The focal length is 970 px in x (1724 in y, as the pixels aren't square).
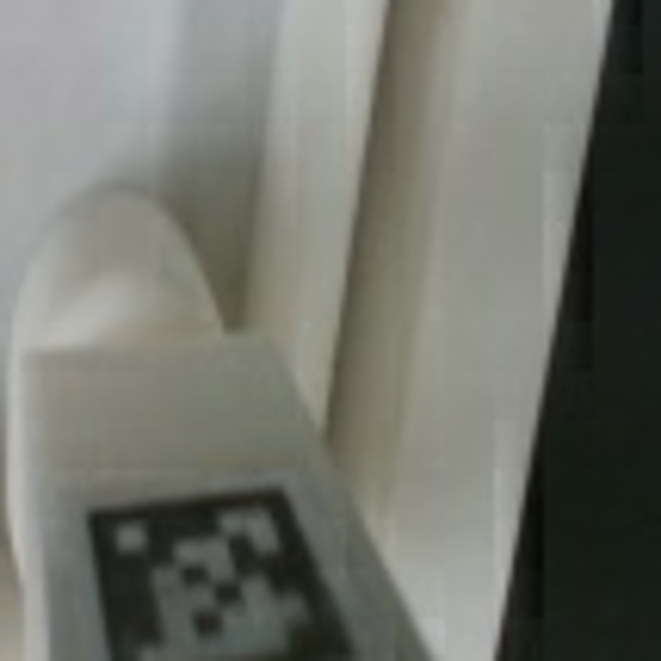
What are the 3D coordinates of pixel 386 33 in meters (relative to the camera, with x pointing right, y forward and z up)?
(0.008, 0.140, 0.024)

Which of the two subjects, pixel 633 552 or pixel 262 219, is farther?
pixel 633 552

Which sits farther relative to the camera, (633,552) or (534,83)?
(633,552)

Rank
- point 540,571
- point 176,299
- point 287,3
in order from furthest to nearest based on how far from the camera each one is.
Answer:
point 540,571 > point 287,3 > point 176,299

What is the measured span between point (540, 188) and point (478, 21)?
0.017 meters

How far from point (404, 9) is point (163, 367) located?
56 mm

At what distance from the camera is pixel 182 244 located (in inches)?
5.63

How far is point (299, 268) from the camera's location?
0.465ft

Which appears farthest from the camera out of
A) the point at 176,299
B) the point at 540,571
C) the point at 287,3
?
the point at 540,571

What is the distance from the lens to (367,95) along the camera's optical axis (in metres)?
0.138

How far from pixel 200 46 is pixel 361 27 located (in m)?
0.026

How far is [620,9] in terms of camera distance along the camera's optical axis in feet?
0.563

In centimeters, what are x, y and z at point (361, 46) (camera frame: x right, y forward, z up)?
(0.4, 13.9, 2.3)

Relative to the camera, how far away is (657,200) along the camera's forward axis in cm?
18.0

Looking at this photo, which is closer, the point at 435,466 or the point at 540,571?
the point at 435,466

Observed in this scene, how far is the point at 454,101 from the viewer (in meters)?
0.134

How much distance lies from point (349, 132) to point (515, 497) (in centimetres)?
3.9

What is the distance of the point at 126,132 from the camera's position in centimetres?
14.7

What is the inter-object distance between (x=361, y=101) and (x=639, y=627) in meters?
0.093

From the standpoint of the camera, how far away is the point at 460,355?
0.141m

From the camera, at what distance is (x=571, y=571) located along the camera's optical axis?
18.8 centimetres

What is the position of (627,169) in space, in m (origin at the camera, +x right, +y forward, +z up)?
(0.051, 0.177, 0.016)

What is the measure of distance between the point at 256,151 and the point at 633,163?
6.8 centimetres
